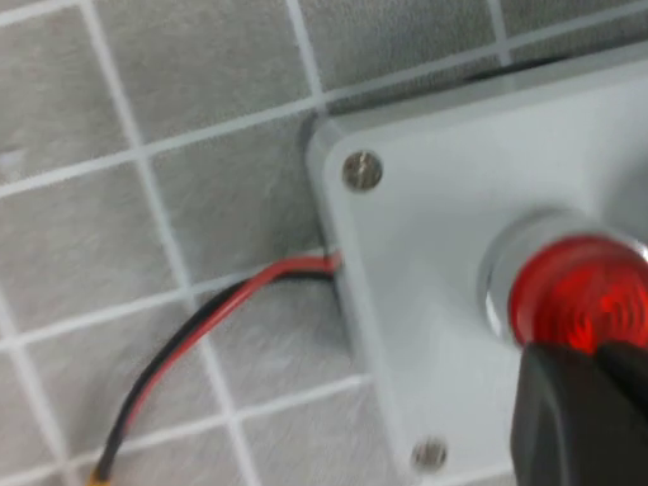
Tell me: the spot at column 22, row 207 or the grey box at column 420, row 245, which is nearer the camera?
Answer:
The grey box at column 420, row 245.
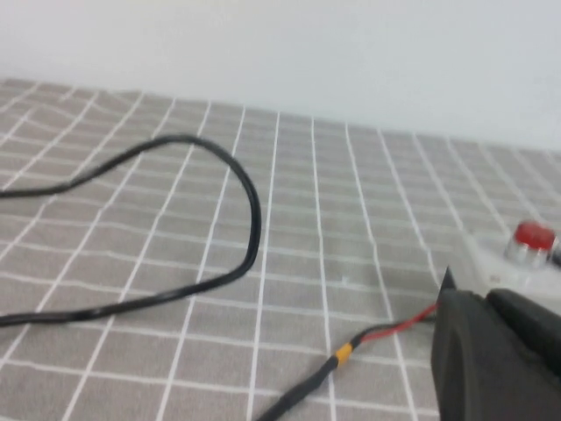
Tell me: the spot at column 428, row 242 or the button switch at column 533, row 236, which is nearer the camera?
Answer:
The button switch at column 533, row 236.
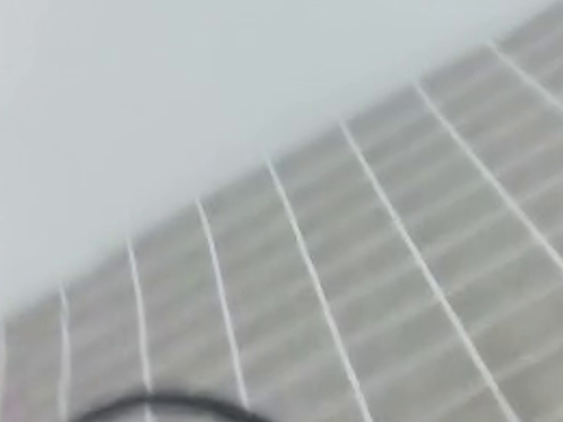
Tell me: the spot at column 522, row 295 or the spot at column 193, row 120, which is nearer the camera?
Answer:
The spot at column 522, row 295.
